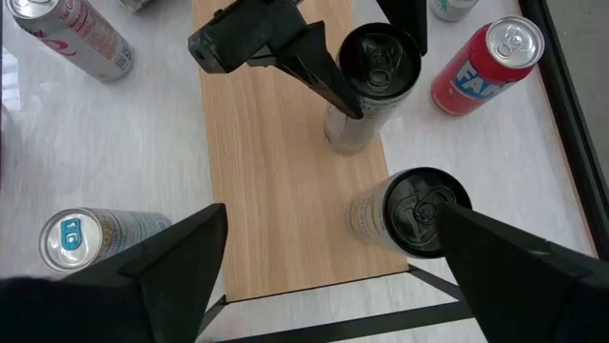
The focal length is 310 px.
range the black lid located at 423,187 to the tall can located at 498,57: 19 cm
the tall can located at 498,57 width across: 6 cm
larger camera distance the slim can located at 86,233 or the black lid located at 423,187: the slim can
